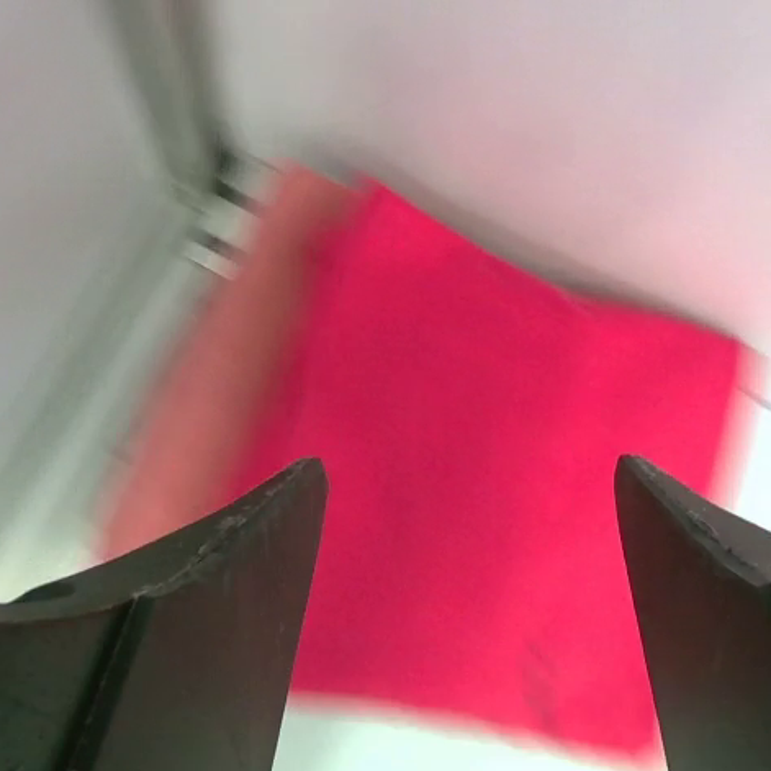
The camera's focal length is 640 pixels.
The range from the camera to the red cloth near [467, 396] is 0.30 m.
